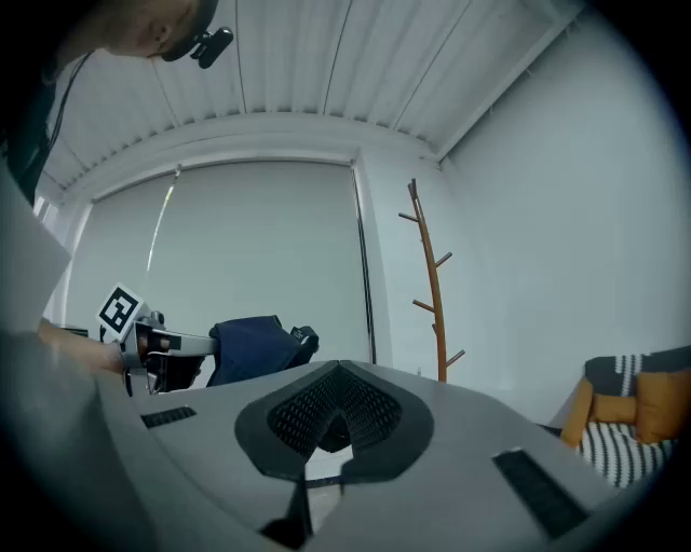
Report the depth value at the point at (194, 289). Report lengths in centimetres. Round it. approx. 85 cm
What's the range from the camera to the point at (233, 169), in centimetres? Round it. approx. 106 cm
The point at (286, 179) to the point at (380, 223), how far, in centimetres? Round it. approx. 83 cm
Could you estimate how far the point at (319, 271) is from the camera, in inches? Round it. approx. 42 in
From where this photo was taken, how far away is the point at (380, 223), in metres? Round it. approx. 1.01 m
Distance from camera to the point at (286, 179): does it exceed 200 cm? nope
